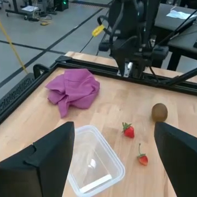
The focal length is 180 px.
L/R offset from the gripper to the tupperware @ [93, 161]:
Left: 3 centimeters
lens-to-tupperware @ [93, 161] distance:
46 centimeters
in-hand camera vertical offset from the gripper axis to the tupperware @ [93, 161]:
Down: 25 centimeters
